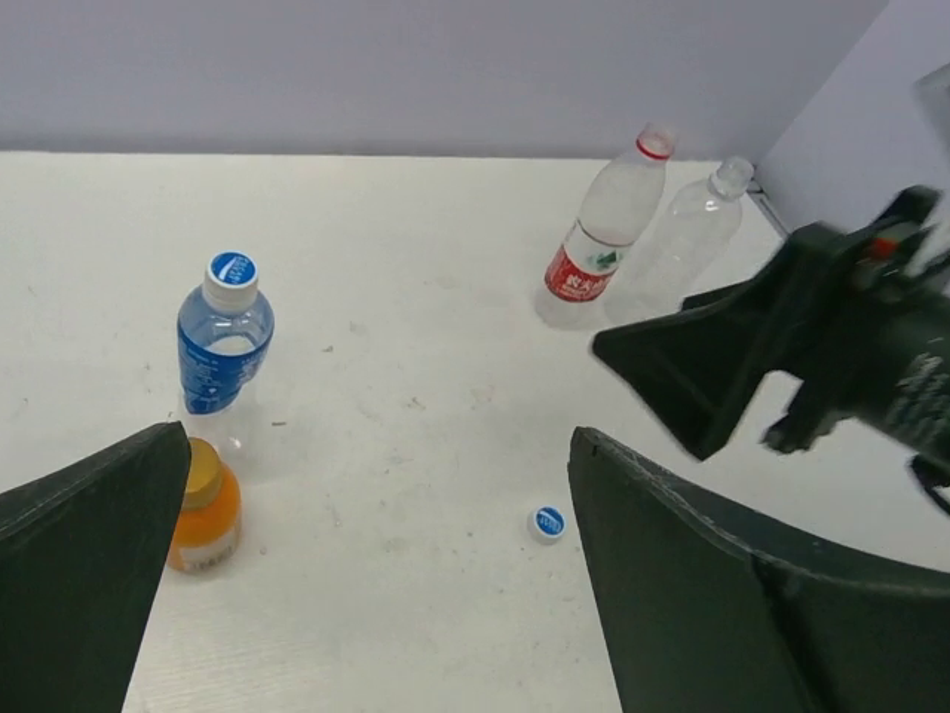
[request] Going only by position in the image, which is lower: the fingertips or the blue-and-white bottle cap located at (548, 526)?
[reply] the blue-and-white bottle cap located at (548, 526)
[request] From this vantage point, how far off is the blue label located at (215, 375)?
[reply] approximately 39.8 cm
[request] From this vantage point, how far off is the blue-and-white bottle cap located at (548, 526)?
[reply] approximately 53.8 cm
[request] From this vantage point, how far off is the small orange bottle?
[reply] approximately 41.3 cm
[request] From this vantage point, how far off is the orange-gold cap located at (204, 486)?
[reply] approximately 38.7 cm
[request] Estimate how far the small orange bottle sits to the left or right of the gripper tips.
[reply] 12.0 cm left
